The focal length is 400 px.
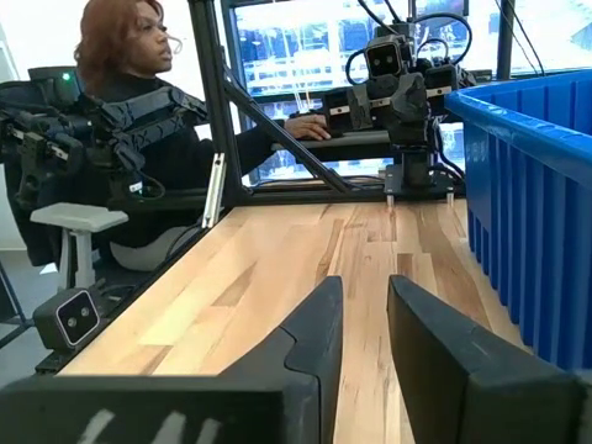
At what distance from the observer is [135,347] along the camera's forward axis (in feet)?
1.387

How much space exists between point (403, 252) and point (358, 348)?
206 millimetres

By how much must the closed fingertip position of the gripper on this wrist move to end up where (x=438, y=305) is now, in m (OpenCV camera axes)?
(0.011, -0.001, -0.025)

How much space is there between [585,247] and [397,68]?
396 millimetres

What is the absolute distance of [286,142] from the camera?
76.9 cm

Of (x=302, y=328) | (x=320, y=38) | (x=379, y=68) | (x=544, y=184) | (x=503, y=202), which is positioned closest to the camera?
(x=302, y=328)

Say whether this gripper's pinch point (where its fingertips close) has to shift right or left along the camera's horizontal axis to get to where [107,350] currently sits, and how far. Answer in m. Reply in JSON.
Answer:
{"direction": "left", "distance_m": 0.210}

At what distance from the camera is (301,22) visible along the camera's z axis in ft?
3.633

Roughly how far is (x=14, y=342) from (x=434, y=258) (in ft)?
7.798

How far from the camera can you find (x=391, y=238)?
1.941 ft

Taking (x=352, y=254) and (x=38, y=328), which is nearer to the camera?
(x=38, y=328)

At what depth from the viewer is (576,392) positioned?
0.113 feet

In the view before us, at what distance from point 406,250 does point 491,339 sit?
1.627 feet

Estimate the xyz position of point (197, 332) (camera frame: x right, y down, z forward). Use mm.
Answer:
(-103, 118, 435)

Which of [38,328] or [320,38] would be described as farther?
[320,38]

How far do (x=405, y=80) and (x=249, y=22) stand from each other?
0.768 metres

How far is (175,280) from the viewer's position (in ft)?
1.810

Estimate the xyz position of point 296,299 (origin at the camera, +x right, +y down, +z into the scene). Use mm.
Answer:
(2, 90, 469)

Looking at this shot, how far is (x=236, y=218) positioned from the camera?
2.501 feet

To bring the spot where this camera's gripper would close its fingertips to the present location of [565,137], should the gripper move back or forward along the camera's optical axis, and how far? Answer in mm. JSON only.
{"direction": "forward", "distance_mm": 80}

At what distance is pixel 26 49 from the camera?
2.558 m

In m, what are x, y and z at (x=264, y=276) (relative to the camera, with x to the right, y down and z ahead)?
(-0.040, 0.072, 0.531)

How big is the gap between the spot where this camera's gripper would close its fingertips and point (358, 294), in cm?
36.4

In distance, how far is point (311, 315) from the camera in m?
0.080

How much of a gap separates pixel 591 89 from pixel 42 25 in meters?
2.969

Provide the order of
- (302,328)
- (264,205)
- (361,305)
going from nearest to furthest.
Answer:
(302,328), (361,305), (264,205)

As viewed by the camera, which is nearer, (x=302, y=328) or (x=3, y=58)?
(x=302, y=328)
